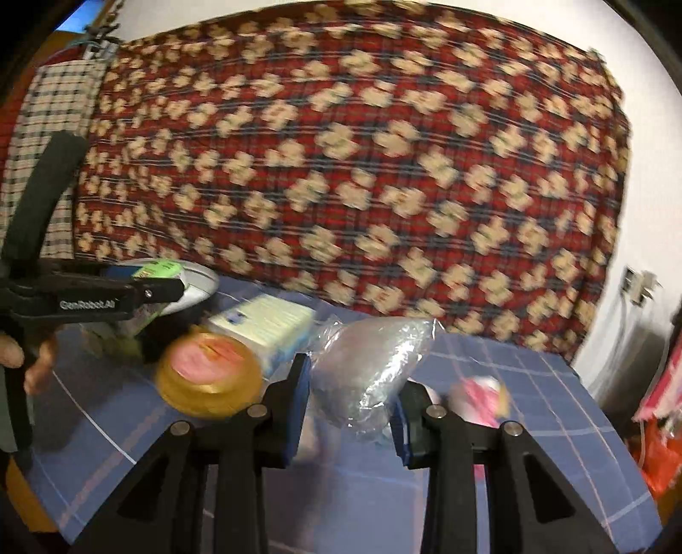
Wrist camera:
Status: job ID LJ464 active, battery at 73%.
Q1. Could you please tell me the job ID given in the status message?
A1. LJ464

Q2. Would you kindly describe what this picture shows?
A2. A black two-jawed gripper is by a clear, shiny plastic package above a covered surface with assorted items, while a hand holds another black device marked GenRobot.AI at the left and a patterned fabric hangs behind.

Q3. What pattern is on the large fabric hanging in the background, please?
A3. Pale flowers over red and dark plaid

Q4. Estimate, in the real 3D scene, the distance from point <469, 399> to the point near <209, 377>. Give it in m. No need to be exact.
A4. 0.25

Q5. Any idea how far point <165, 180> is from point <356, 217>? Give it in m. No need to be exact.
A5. 0.50

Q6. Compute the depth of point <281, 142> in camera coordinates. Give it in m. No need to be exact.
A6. 0.45

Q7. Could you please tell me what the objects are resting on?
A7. They are resting on a flat surface covered with a blue cloth that has pale lines.

